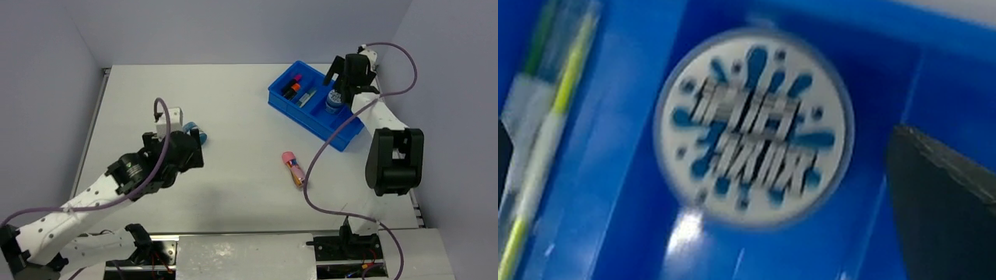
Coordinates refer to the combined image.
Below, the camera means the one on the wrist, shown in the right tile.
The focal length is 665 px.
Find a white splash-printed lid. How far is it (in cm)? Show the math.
Pixel: (752, 125)
Endpoints: (658, 109), (851, 148)
Size in the image = sqrt((851 - 658)^2 + (148 - 109)^2) = 197 px
Real size: about 6.2 cm
Distance = focal length * real size / size in the image = 665 * 6.2 / 197 = 20.9 cm
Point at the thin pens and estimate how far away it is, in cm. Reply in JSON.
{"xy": [542, 137], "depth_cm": 28.6}
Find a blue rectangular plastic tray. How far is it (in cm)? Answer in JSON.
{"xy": [991, 112], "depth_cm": 25.8}
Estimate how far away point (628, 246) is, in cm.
24.9
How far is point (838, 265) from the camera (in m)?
0.27
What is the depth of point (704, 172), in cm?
20.8
